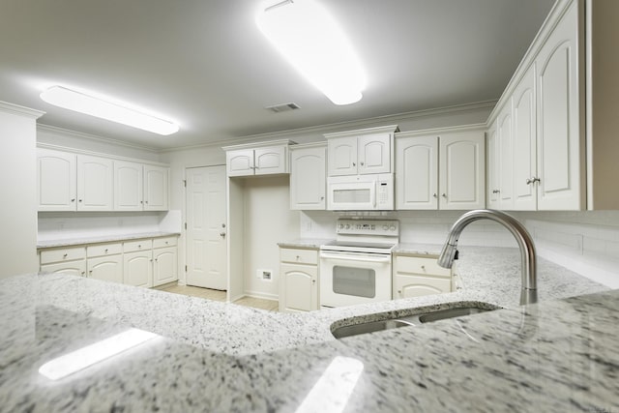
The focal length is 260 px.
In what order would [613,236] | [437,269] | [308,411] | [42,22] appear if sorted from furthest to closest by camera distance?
1. [437,269]
2. [42,22]
3. [613,236]
4. [308,411]

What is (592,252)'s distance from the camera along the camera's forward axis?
144cm

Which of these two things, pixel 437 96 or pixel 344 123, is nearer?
pixel 437 96

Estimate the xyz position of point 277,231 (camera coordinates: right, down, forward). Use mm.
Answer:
(-468, 363, 3826)

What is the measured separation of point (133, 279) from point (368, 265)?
10.9ft

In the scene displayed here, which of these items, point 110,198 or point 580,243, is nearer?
point 580,243

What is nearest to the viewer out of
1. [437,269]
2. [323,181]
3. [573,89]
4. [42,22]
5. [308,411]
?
[308,411]

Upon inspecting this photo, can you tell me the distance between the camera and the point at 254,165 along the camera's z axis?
3439mm

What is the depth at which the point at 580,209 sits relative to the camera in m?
0.96

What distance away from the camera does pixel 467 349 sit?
1.46ft

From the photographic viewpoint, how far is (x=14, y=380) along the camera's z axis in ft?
1.16

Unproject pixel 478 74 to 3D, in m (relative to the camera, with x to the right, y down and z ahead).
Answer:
(1.38, -1.08, 2.17)

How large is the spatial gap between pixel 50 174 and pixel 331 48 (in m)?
3.62

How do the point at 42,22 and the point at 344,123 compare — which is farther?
the point at 344,123

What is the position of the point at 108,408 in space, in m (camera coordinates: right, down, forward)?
(-0.23, 0.23, 0.30)

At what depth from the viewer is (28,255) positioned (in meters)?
2.52

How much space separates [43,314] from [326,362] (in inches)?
26.6

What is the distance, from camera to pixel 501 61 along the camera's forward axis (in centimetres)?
197

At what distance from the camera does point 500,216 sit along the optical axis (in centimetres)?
90

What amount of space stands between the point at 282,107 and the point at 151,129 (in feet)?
5.01

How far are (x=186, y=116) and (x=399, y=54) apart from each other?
2365 mm

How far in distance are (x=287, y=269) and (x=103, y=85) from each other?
2463 mm

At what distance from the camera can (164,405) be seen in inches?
12.0
